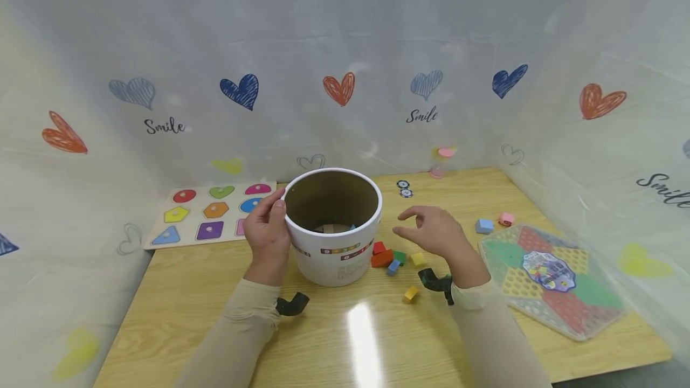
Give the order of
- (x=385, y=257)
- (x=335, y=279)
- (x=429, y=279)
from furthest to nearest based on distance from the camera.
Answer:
1. (x=385, y=257)
2. (x=335, y=279)
3. (x=429, y=279)

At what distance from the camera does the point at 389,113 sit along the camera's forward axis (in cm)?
62.8

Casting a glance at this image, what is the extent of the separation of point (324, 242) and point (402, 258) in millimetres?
247

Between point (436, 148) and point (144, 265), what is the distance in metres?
0.80

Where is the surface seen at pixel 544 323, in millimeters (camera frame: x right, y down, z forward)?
(379, 279, 492)

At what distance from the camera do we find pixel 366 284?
0.55 metres

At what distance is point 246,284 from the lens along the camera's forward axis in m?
0.40

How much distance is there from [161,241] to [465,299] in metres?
0.66

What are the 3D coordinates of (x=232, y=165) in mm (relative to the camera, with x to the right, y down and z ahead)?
(-315, -85, 696)

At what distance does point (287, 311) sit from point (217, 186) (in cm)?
48.9

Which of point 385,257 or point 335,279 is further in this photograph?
point 385,257

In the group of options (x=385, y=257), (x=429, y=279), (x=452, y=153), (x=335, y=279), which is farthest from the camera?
(x=452, y=153)

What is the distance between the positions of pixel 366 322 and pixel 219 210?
1.560ft

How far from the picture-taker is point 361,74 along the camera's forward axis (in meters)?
0.55

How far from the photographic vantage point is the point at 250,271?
1.339 ft

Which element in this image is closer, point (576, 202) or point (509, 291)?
point (509, 291)

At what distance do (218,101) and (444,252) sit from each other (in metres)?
0.56

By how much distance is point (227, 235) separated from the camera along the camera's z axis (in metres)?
0.63

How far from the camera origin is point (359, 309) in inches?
19.87

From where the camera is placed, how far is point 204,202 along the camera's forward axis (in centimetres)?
69.9

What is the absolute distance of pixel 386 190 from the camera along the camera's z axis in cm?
78.5

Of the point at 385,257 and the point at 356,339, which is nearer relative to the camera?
the point at 356,339

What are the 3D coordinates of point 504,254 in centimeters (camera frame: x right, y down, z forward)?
(36.4, 15.7, 59.4)
